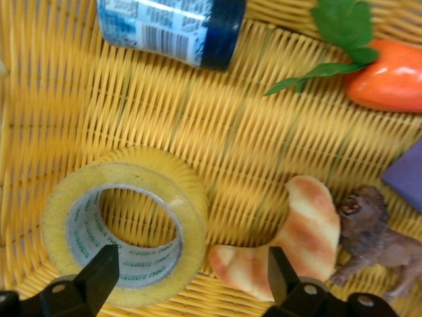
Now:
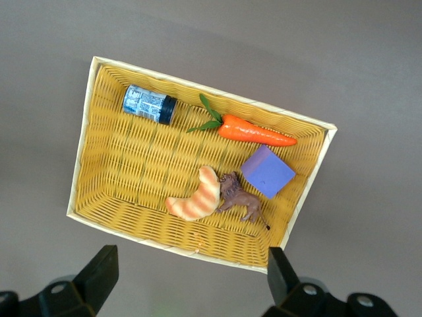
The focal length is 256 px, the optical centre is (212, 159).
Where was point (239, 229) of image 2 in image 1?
hidden
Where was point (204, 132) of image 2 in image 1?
[301, 95]
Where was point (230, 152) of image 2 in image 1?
[357, 142]
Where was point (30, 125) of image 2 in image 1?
out of view
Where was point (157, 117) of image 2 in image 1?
[199, 42]
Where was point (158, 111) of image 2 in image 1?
[202, 21]
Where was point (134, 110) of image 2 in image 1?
[131, 27]
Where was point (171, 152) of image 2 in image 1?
[221, 146]
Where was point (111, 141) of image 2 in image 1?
[85, 126]
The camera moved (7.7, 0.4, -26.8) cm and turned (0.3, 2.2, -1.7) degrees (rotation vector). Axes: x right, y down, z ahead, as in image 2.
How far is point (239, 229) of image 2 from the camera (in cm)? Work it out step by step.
Match in image 1: hidden, so can't triangulate
Depth ≈ 51.1 cm
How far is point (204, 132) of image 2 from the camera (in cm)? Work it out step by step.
Match in image 1: (301, 95)
Lens distortion: small
With the camera's turn undone = (301, 95) rotated by (-0.3, -2.2, 1.7) degrees = (292, 100)
Shift in x = 292 − 204 = 88 px
Pixels from centre = 292 − 212 = 80 px
Depth = (focal length × move right − pixels from centre × move ahead) / shift = (256 × 7.7 − 80 × (-26.8)) / 88 = (1971.2 − (-2144)) / 88 = 4115.2 / 88 = 46.8 cm
